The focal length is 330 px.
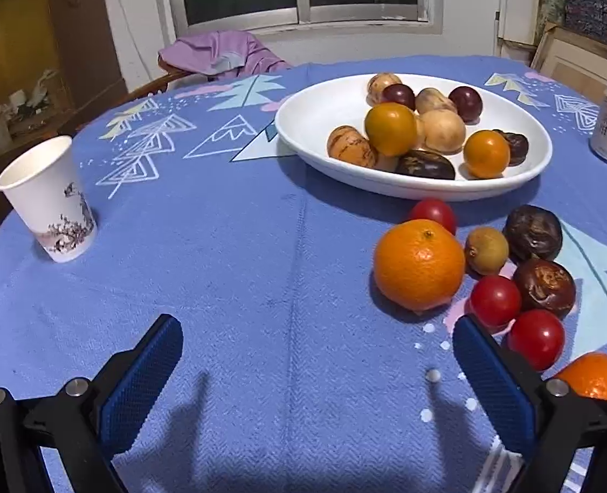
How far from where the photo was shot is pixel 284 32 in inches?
44.43

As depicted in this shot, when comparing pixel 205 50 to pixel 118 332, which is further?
pixel 205 50

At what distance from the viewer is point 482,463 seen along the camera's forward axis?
0.342ft

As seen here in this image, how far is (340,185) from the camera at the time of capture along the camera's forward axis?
9.98 inches

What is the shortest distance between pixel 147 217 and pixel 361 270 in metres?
0.178

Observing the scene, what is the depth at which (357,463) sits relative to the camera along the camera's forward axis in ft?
0.379

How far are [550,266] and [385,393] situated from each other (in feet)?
0.376

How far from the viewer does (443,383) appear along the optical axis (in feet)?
0.445

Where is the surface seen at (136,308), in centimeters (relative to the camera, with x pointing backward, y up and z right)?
(-18.5, -3.9, -10.4)

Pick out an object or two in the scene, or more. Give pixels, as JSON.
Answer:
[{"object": "white plate", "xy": [301, 140]}]

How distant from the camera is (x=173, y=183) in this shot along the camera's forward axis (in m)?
0.285

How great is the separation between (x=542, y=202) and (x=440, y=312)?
0.150 meters

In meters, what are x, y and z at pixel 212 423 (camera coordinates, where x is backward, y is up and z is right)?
(-0.133, -0.082, -0.042)

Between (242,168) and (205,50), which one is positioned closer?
(242,168)

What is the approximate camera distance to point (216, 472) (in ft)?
0.379

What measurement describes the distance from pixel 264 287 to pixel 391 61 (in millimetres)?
498

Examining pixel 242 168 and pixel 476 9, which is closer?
pixel 242 168

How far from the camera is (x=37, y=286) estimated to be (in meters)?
0.200
